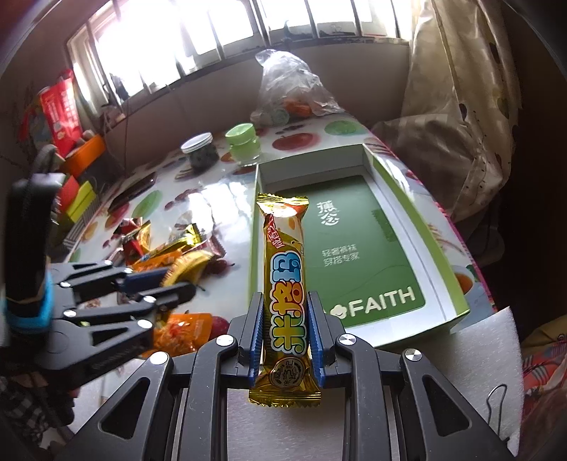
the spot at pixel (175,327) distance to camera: 18 cm.
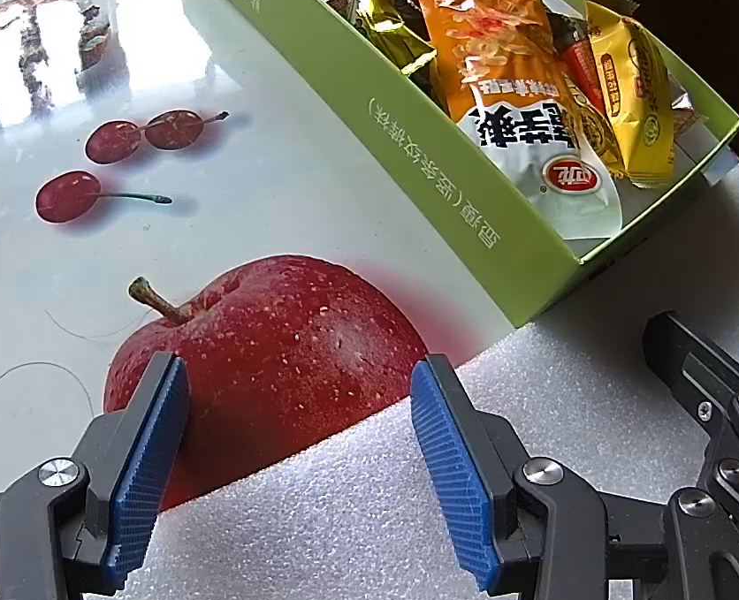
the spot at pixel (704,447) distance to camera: 14 cm.
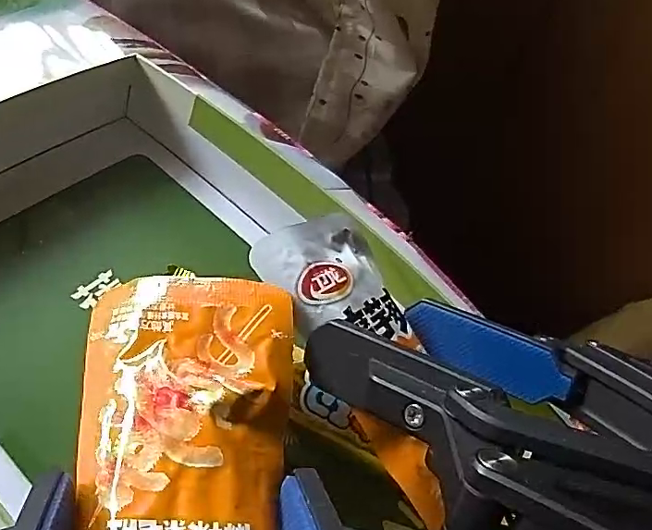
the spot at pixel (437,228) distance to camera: 94 cm.
